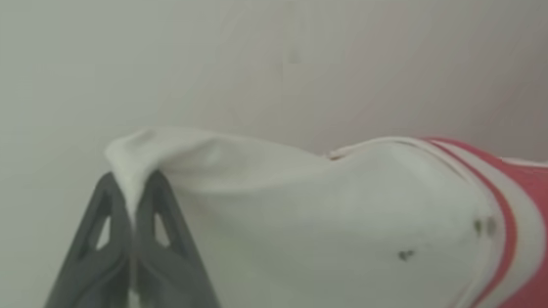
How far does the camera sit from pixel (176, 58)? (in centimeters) I'd estimate 28.8 cm.
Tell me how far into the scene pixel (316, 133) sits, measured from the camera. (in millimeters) The camera is 342 mm from pixel (316, 133).
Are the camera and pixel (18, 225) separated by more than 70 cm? No.
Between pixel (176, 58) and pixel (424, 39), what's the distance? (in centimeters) 16.5 cm or so.
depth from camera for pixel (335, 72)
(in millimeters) 330 mm or so.
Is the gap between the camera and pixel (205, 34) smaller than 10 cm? No.
